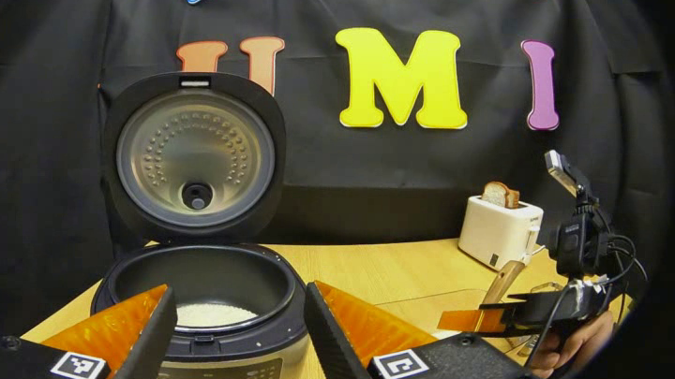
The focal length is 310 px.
Give me the depth of the spot at pixel [304, 220].
Options: 3.329 metres | 0.359 metres | 0.755 metres | 1.585 metres
0.755 metres
Estimate how far from the lens the spot at pixel [204, 177] is.
Options: 0.539 metres | 0.902 metres | 0.322 metres
0.322 metres
What distance separates the spot at pixel [320, 51] from the camera?
Options: 0.077 metres | 0.329 metres | 0.159 metres | 0.681 metres
0.681 metres
What's the depth of the spot at pixel [392, 131] in this frame?
Options: 0.374 metres | 0.711 metres
0.711 metres
Find the distance between the spot at pixel [461, 179] and the spot at pixel [101, 215].
Options: 1.992 metres | 1.028 metres
1.028 metres
